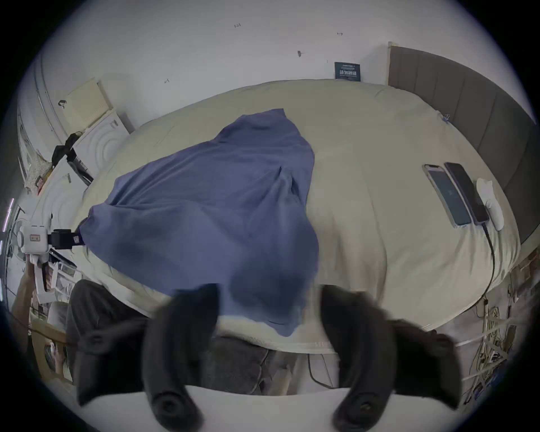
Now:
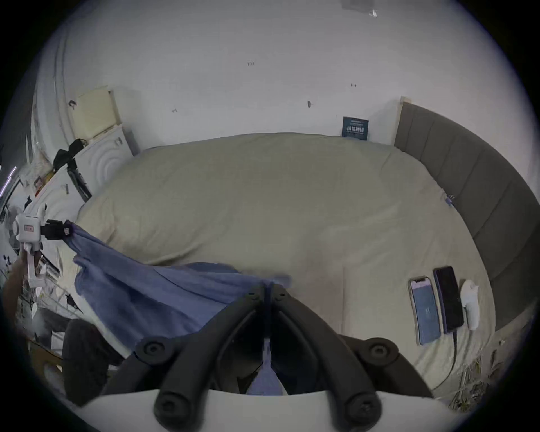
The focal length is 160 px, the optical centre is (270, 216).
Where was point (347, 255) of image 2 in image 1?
[355, 140]
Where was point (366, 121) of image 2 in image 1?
[357, 65]
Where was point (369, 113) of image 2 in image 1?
[359, 57]
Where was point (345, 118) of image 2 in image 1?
[336, 63]
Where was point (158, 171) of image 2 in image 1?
[158, 130]
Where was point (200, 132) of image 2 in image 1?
[194, 95]
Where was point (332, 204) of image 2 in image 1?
[332, 112]
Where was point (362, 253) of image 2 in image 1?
[369, 139]
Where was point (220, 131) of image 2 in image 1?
[214, 90]
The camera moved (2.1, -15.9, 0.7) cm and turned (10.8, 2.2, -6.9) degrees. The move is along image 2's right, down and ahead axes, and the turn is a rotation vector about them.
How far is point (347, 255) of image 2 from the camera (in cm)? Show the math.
In image 1: (355, 140)
Lens distortion: too large to triangulate
Estimated depth ≈ 29.4 cm
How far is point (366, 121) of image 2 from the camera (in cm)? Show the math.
In image 1: (357, 65)
Lens distortion: too large to triangulate
Estimated depth ≈ 78.8 cm
